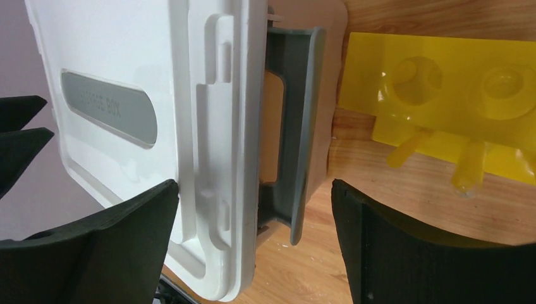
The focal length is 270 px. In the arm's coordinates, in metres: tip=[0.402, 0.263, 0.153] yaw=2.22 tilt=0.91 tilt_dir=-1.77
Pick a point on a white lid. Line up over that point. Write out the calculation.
White lid: at (155, 63)
Where the gripper would land: (254, 186)
Gap right in the image ≈ -0.040 m
Gap up in the image ≈ 0.064 m
Image right, in the arm's axes = (cos(yaw), sin(yaw)) = (cos(2.22), sin(2.22)) = (-0.605, 0.797)
Image up, in the arm's axes = (-sin(yaw), cos(yaw)) = (-0.797, -0.605)
Move = gap right * image right + gap up * image up = -0.040 * (-0.605, 0.797) + 0.064 * (-0.797, -0.605) = (-0.027, -0.071) m
Goal = tip + move = (0.402, 0.263) + (-0.027, -0.071) = (0.375, 0.192) m
Length of the move = sqrt((-0.027)^2 + (-0.071)^2) = 0.076 m
Lined up already (within 0.02 m)? 0.076 >= 0.02, so no
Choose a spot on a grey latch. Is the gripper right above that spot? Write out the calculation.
Grey latch: at (294, 45)
Where the gripper would land: (254, 186)
Gap right in the image ≈ 0.022 m
Gap up in the image ≈ 0.070 m
Image right, in the arm's axes = (cos(yaw), sin(yaw)) = (cos(2.22), sin(2.22)) = (-0.605, 0.797)
Image up, in the arm's axes = (-sin(yaw), cos(yaw)) = (-0.797, -0.605)
Move = gap right * image right + gap up * image up = 0.022 * (-0.605, 0.797) + 0.070 * (-0.797, -0.605) = (-0.069, -0.025) m
Goal = tip + move = (0.402, 0.263) + (-0.069, -0.025) = (0.333, 0.238) m
Length of the move = sqrt((-0.069)^2 + (-0.025)^2) = 0.073 m
Lined up (within 0.02 m)? 0.073 >= 0.02, so no
